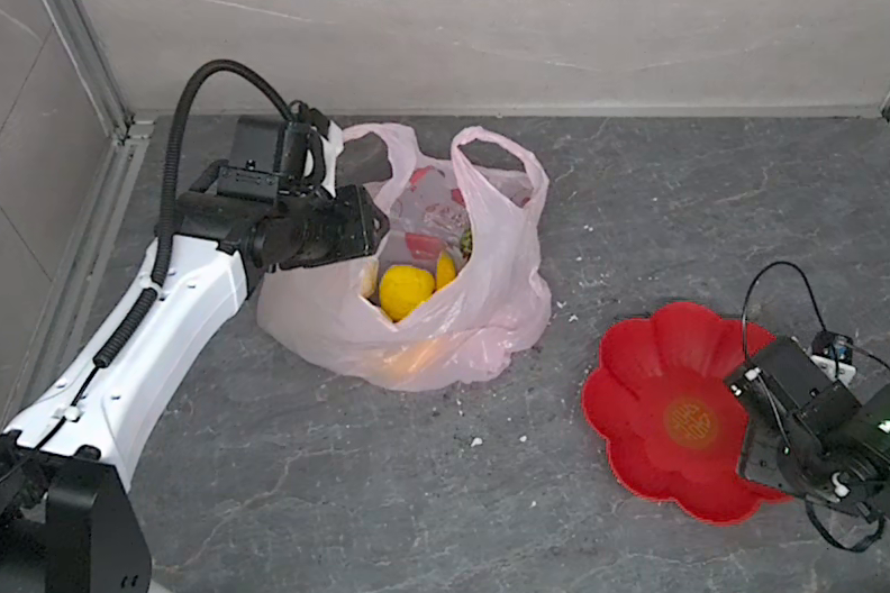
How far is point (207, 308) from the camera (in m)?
0.55
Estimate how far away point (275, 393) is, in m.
0.95
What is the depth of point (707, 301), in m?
1.02
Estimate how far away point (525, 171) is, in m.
0.97
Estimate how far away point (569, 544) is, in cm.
84.2
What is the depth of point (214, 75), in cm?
67.0
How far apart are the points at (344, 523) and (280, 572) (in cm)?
7.6
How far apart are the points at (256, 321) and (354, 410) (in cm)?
16.0
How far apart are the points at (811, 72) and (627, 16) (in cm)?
30.8
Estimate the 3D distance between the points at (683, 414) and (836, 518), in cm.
18.2
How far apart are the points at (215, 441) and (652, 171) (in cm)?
67.4
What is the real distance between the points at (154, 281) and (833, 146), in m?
1.00
